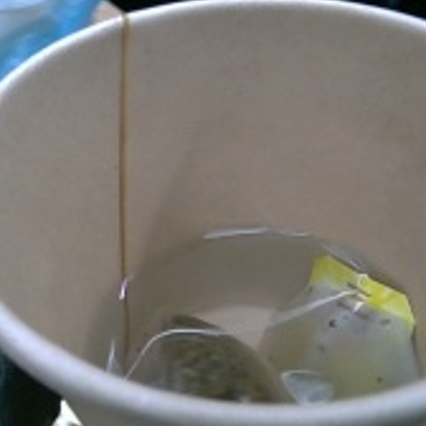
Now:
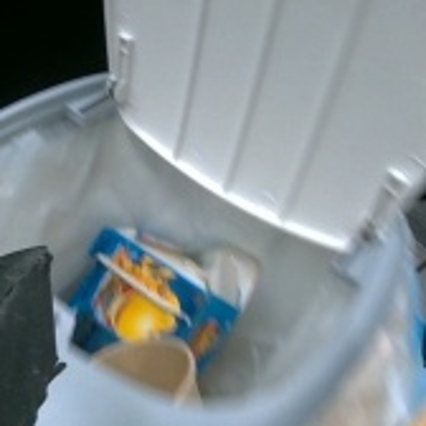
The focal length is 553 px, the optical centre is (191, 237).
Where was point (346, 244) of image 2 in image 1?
out of view
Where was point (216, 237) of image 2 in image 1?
out of view
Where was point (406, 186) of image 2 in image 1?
out of view
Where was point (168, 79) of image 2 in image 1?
out of view
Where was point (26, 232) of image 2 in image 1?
out of view
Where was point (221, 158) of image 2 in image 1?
out of view
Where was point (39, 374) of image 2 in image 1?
on the gripper
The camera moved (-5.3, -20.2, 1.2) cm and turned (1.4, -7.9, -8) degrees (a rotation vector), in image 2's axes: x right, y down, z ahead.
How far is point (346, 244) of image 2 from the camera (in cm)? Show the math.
Match in image 1: out of view, so can't triangulate
Estimated depth: about 24.6 cm
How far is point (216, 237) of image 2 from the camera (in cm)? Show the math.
Match in image 1: out of view, so can't triangulate
Estimated depth: about 34.7 cm
